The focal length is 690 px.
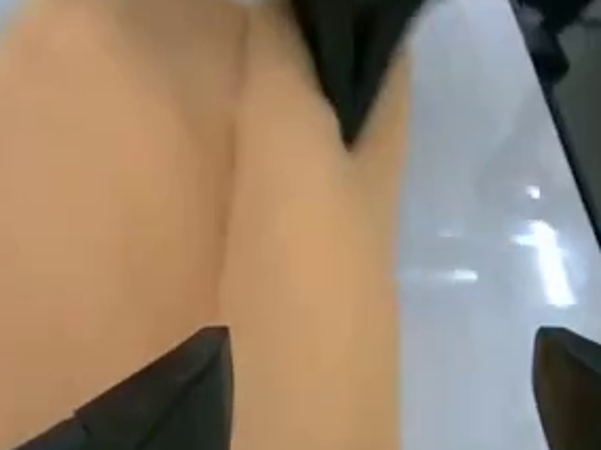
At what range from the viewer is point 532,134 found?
15.82 inches

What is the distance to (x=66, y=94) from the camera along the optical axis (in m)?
0.270

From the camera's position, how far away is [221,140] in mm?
291

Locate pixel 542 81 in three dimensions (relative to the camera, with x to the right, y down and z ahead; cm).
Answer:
(15.4, -9.1, 43.3)

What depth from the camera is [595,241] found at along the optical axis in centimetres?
37.4

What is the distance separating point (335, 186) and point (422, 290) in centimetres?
7.1

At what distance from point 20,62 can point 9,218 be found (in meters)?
0.069

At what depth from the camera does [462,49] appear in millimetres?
417

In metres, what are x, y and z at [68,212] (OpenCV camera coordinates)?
(-0.082, -0.004, 0.247)

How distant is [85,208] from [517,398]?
0.197 metres

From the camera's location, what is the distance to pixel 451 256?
0.325m

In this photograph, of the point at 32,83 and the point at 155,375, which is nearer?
the point at 155,375

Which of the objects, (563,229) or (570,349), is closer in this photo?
(570,349)

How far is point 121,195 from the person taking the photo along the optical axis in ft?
0.848

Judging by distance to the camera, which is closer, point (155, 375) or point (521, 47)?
point (155, 375)

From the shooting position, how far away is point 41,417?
0.691ft
